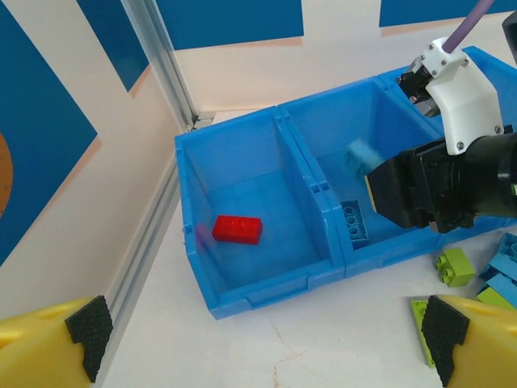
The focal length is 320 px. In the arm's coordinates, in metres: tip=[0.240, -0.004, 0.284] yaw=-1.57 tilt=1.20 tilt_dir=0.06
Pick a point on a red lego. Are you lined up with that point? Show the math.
Red lego: pixel (237, 229)
Spot straight below the gripper: below the picture
Offset right in the picture ≈ -0.076 m
Offset up in the picture ≈ 0.219 m
Picture right, in the arm's axes = (cos(yaw), sin(yaw)) = (cos(-1.57), sin(-1.57)) = (0.001, -1.000)
Picture up, in the arm's axes = (-sin(yaw), cos(yaw)) = (1.000, 0.001)
Move = offset right · picture right + offset up · picture up = -0.076 · (0.001, -1.000) + 0.219 · (1.000, 0.001) = (0.219, 0.076) m
Target = tip + move = (0.240, -0.004) + (0.219, 0.076) = (0.459, 0.072) m
Distance to move = √(0.219² + 0.076²) = 0.232 m
Lined up (within 0.02 m)? 0.232 ≥ 0.02, so no
